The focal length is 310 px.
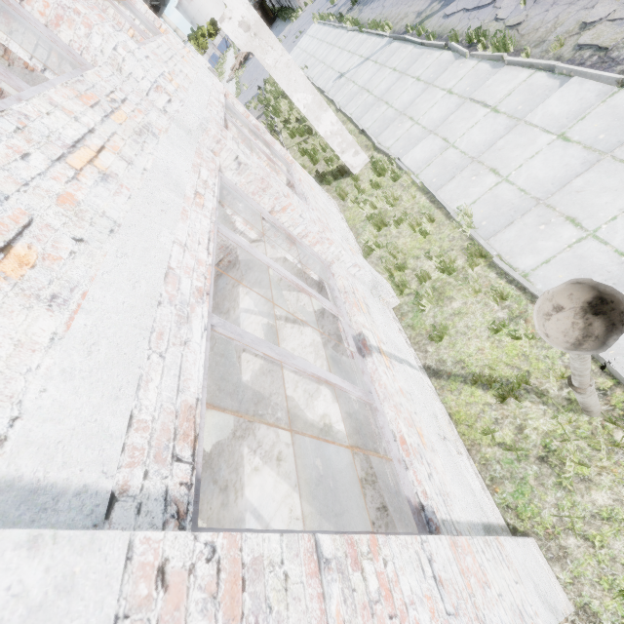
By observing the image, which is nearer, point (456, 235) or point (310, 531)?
point (310, 531)

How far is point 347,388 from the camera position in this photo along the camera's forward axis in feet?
9.79

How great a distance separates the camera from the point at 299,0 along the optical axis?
29766 mm

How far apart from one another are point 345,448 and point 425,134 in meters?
7.95

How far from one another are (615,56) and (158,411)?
341 inches

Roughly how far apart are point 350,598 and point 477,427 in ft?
12.5

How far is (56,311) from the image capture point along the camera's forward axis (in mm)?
1235

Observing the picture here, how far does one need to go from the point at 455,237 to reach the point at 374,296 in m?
2.00

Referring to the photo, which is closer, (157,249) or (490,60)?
(157,249)

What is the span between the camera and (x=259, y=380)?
6.19 metres

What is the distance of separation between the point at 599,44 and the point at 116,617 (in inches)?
368

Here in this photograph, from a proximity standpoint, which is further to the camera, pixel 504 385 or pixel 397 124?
pixel 397 124

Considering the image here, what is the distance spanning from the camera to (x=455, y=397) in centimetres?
470

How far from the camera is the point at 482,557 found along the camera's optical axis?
7.41ft

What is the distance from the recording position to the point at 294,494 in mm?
4422

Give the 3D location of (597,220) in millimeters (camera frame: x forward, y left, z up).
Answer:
(4453, -4070, 1301)

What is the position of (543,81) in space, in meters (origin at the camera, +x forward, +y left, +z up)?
(6.23, -4.63, 4.61)

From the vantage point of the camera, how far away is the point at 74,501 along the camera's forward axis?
0.94 m

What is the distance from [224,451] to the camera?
595 cm

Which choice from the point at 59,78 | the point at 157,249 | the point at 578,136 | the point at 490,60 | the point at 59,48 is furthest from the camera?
the point at 490,60

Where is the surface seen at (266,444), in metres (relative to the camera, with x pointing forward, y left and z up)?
(5.27, 0.77, -2.23)

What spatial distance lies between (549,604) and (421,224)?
18.4ft

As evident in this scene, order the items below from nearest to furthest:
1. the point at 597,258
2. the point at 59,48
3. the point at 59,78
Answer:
the point at 59,78 → the point at 59,48 → the point at 597,258
